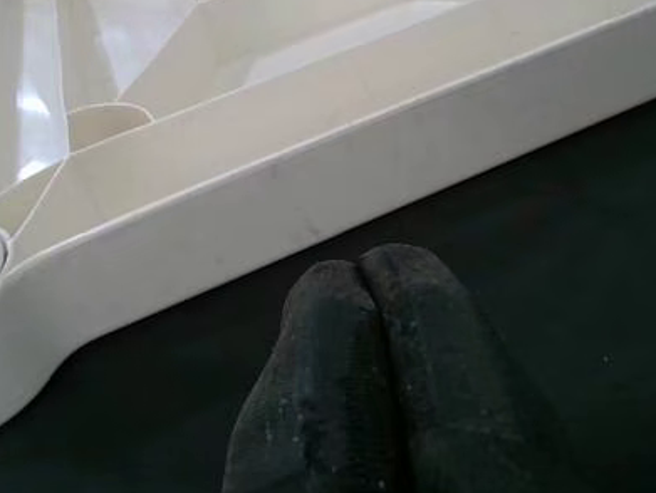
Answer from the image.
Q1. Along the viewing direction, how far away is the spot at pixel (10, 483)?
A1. 6.8 inches

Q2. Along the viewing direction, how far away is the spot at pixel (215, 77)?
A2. 11.9 inches

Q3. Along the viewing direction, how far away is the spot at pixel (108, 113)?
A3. 9.1 inches

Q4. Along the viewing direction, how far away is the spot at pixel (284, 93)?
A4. 8.5 inches

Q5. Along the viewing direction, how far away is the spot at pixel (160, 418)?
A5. 6.9 inches

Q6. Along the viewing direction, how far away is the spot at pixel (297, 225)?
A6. 7.6 inches

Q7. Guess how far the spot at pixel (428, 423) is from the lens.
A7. 2.5 inches

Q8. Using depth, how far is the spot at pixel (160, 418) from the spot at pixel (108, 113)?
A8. 4.3 inches

